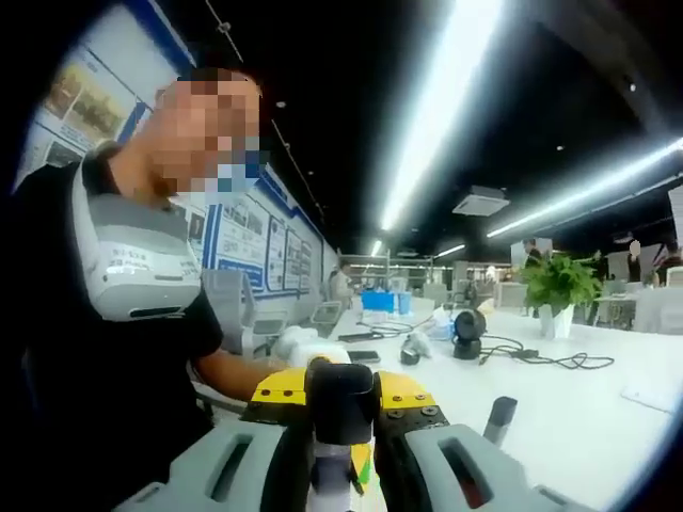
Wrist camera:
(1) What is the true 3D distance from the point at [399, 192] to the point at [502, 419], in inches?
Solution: 153.2
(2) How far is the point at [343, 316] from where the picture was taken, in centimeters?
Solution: 136.4
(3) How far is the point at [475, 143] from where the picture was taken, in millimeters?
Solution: 2245
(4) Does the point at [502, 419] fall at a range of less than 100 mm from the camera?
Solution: no
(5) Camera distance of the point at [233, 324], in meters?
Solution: 1.021
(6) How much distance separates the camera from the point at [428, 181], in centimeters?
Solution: 340.6
